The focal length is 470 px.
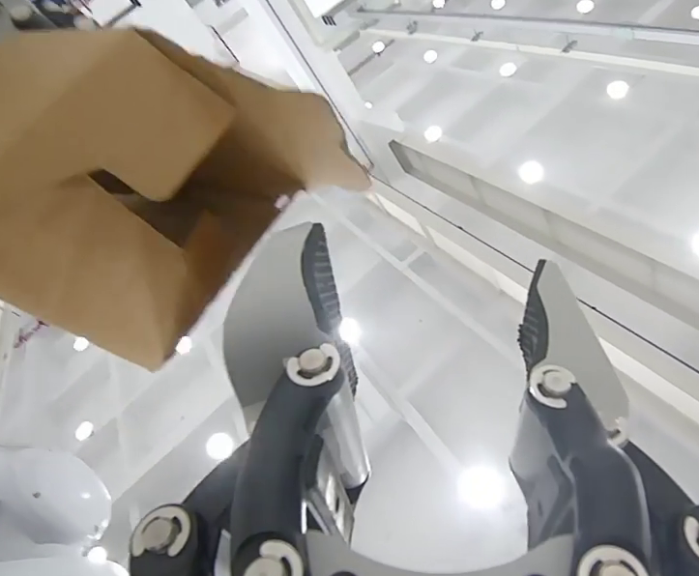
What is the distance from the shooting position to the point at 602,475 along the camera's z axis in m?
0.068

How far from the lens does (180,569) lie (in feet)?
0.240

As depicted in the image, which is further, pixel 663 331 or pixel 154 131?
pixel 663 331

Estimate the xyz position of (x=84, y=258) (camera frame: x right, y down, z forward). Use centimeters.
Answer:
(-7.5, -0.8, 14.4)

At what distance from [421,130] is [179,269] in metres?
6.778

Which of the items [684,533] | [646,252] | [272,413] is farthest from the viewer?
[646,252]

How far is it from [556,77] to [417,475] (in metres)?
4.833

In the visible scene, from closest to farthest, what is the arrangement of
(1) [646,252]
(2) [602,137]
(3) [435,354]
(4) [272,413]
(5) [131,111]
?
(4) [272,413]
(5) [131,111]
(1) [646,252]
(2) [602,137]
(3) [435,354]

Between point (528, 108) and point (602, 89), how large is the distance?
2.903 feet

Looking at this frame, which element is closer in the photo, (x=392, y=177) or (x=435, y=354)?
(x=435, y=354)

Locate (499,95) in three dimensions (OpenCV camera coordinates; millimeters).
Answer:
(1915, -2505, 5683)

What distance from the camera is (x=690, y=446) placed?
3.556 meters

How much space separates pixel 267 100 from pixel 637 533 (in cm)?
13.6

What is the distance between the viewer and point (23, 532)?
0.473m

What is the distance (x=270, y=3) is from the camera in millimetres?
6182

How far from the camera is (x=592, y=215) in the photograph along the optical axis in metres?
4.189

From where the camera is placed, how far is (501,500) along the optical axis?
413.5 centimetres

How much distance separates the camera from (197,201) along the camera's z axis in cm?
17.4

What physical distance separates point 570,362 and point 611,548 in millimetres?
42

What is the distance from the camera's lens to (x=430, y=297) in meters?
5.778

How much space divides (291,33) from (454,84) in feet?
7.698

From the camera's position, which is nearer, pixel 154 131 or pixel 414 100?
pixel 154 131

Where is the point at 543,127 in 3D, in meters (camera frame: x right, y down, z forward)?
(2.227, -1.870, 5.008)
